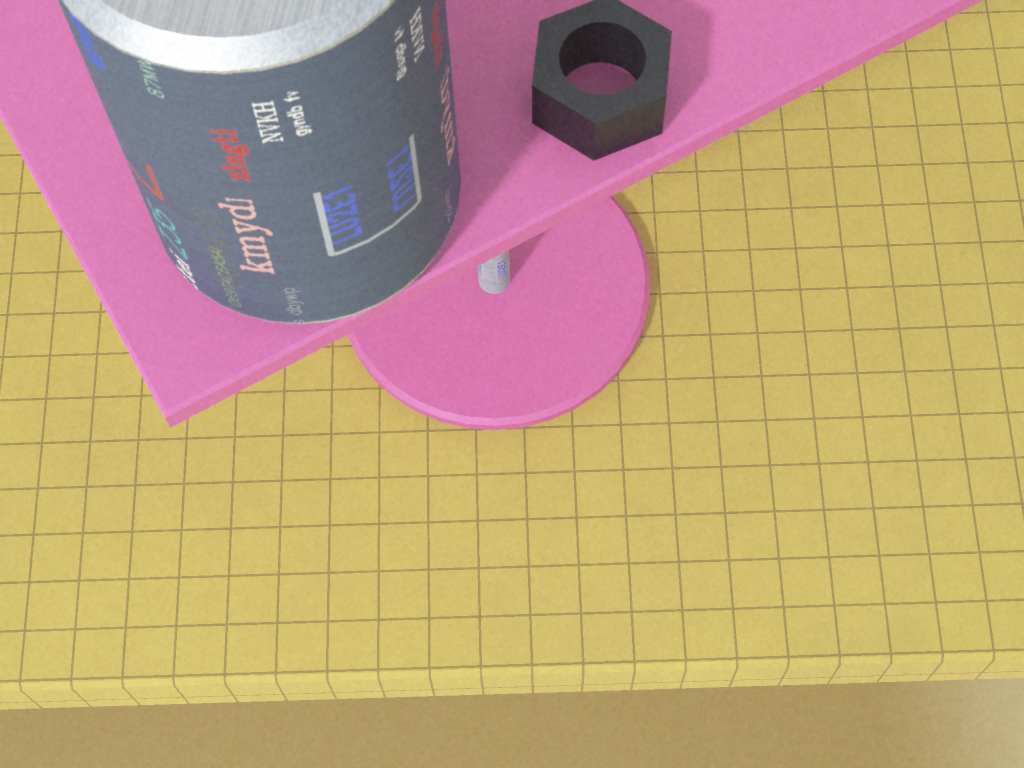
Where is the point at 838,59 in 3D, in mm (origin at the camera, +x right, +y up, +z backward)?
(82, 81, -423)

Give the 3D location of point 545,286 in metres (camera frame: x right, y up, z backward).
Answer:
(0.012, 0.036, -0.616)

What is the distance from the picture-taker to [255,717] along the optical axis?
118.9 centimetres

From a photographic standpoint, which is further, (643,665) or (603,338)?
(603,338)

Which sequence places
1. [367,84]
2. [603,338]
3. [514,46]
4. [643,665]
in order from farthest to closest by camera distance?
1. [603,338]
2. [643,665]
3. [514,46]
4. [367,84]

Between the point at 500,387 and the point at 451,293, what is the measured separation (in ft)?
0.14

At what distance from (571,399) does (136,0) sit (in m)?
0.32

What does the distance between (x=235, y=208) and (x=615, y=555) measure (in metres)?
0.27

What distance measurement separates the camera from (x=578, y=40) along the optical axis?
41.2 cm

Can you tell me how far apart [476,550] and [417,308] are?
0.09m

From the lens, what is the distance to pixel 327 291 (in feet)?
1.24

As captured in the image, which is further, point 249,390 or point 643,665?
point 249,390

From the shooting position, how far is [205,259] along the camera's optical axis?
37.1cm

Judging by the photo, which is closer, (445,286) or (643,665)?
(643,665)

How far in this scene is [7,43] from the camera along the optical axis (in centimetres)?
42.9

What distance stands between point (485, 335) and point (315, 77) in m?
0.31

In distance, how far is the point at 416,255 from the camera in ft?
1.27

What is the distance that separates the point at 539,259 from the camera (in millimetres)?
621

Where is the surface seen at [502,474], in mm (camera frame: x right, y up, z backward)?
(-3, -32, -595)

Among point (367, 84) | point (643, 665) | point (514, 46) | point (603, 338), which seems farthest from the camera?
point (603, 338)

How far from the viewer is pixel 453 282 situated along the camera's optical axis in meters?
0.62

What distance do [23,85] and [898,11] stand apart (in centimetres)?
22.1

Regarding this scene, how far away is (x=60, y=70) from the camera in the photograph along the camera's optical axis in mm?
425
